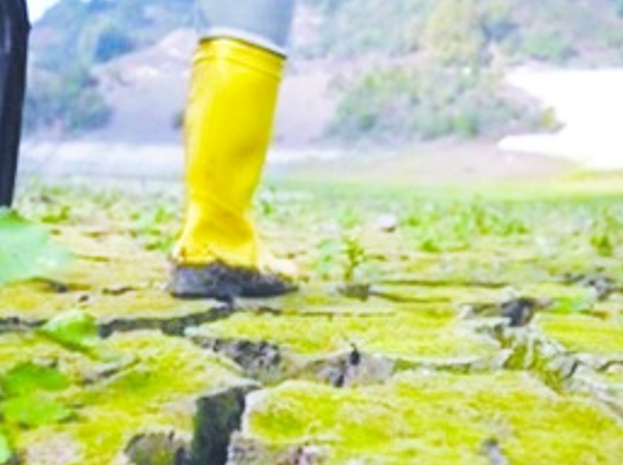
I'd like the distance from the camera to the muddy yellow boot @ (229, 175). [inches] Close to 58.8 in.
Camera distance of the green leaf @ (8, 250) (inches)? It's roughly 34.4 in from the lens.
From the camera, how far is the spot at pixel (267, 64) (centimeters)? Approximately 148.9 cm.
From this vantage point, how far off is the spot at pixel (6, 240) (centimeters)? I'd say 88.2 cm.
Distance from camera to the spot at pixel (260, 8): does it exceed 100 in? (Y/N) N.
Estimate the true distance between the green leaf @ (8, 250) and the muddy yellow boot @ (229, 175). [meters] Looks like 0.633 m.
